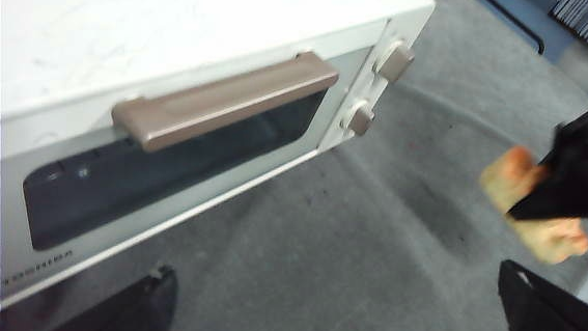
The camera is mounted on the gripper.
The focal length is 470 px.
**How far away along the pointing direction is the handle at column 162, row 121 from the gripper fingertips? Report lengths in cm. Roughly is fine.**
11 cm

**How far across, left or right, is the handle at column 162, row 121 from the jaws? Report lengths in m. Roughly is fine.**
left 0.09 m

